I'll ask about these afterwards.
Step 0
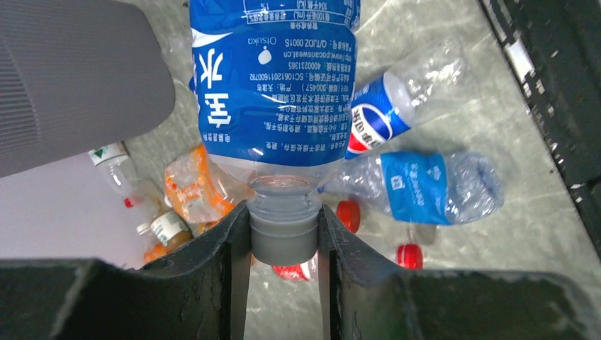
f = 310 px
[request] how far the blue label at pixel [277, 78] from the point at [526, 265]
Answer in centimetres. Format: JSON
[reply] {"answer_cm": 33.7}
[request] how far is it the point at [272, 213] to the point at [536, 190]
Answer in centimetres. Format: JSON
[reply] {"answer_cm": 27.9}
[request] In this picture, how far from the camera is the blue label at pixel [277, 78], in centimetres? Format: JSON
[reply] {"answer_cm": 9.2}
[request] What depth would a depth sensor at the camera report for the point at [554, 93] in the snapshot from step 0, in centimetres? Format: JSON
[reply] {"answer_cm": 25.0}
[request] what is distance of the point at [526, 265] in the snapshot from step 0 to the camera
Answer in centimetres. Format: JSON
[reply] {"answer_cm": 30.2}
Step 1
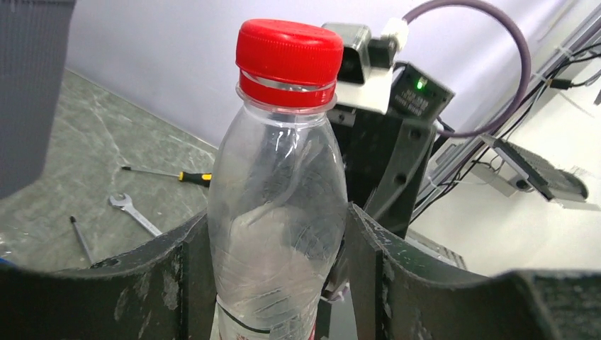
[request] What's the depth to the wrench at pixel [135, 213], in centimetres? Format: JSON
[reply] {"answer_cm": 49.1}
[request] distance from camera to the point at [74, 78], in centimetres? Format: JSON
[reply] {"answer_cm": 67.5}
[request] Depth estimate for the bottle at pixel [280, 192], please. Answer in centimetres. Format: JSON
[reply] {"answer_cm": 10.6}
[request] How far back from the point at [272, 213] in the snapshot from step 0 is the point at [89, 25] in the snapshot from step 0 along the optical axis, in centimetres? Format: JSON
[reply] {"answer_cm": 29.0}
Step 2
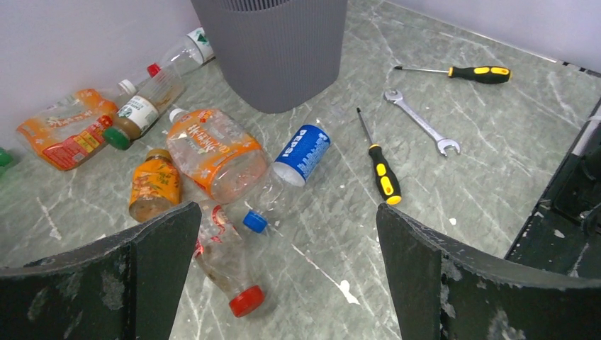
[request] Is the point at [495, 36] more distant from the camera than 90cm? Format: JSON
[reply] {"answer": false}
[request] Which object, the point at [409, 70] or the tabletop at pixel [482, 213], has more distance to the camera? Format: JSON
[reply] {"answer": "point at [409, 70]"}
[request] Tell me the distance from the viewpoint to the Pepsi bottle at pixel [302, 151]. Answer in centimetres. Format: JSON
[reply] {"answer_cm": 43.6}
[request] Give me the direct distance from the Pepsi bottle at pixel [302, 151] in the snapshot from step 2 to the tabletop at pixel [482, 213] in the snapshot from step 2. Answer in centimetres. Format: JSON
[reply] {"answer_cm": 26.5}
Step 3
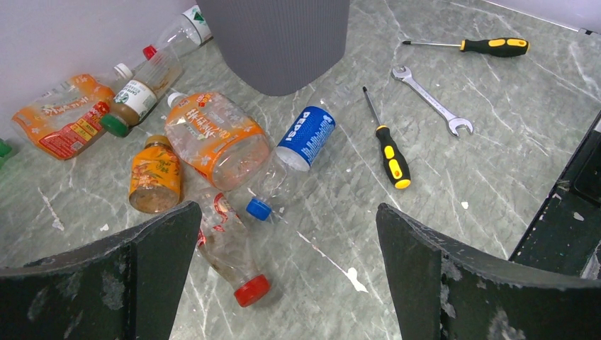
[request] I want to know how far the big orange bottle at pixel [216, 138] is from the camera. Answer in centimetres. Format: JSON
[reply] {"answer_cm": 41.1}
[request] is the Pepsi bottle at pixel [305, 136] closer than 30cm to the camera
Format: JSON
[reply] {"answer": false}
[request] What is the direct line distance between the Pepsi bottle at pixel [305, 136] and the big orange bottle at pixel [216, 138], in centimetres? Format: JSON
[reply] {"answer_cm": 11.9}
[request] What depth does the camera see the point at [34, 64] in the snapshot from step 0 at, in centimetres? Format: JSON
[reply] {"answer_cm": 34.4}
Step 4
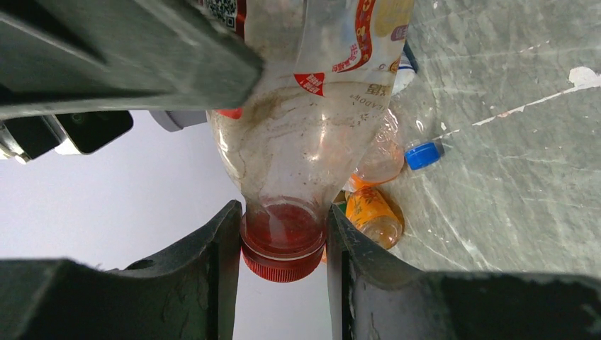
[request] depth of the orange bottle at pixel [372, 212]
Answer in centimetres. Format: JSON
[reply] {"answer_cm": 40.4}
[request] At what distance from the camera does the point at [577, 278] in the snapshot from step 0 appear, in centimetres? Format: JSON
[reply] {"answer_cm": 28.3}
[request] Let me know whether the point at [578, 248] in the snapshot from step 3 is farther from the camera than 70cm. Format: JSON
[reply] {"answer": false}
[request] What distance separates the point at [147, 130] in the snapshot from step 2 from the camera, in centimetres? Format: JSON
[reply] {"answer_cm": 56.0}
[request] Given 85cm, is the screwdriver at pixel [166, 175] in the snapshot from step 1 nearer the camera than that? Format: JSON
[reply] {"answer": true}
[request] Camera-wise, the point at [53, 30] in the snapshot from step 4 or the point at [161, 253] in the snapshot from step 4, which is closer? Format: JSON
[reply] {"answer": "point at [53, 30] in the snapshot from step 4"}
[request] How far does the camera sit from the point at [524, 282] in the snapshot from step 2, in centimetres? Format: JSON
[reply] {"answer_cm": 5.5}
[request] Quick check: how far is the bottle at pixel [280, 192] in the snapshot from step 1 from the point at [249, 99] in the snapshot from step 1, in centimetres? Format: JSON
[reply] {"answer_cm": 3.3}
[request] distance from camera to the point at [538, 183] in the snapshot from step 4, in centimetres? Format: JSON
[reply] {"answer_cm": 21.6}
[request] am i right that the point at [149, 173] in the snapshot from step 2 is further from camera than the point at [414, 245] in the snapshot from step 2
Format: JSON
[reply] {"answer": true}
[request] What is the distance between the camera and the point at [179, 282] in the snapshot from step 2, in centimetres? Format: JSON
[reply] {"answer_cm": 12.5}
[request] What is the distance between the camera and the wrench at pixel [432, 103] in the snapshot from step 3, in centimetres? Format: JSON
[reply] {"answer_cm": 48.6}
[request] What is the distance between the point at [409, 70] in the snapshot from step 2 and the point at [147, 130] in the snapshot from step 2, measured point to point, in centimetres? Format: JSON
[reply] {"answer_cm": 51.2}
